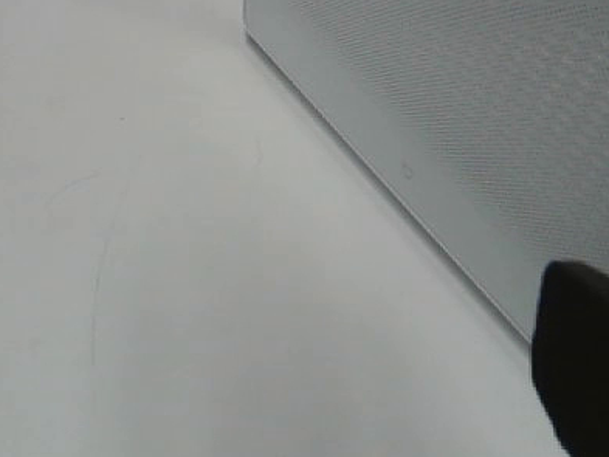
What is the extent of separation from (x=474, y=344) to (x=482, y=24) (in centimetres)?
16.9

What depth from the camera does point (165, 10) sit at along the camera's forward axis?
1.828 feet

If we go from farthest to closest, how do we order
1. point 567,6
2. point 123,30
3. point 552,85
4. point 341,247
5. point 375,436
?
1. point 123,30
2. point 341,247
3. point 375,436
4. point 552,85
5. point 567,6

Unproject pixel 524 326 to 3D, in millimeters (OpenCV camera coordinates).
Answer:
(112, 49, 412)

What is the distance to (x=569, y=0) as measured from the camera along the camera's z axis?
292 millimetres

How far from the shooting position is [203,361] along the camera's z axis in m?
0.393

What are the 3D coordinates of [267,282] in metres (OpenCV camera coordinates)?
(-0.021, 0.030, 0.425)

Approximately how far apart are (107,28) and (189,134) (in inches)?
4.83

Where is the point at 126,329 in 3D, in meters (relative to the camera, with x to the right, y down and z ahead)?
(-0.093, 0.053, 0.399)

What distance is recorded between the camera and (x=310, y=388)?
39.1 cm

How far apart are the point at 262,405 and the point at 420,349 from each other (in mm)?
88

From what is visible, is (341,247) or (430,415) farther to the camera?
(341,247)

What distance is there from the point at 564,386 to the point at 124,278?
327 millimetres

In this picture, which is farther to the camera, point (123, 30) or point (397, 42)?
point (123, 30)

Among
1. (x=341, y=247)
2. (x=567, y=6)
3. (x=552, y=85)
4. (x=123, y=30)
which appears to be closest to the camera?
(x=567, y=6)

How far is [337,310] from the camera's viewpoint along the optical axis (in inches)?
16.49

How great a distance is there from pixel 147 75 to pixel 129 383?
8.88 inches

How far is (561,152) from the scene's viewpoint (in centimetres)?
33.0

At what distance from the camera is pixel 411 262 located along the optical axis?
1.449 feet

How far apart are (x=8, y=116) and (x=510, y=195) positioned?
313 millimetres

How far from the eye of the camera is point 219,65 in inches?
20.68

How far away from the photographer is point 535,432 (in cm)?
39.1
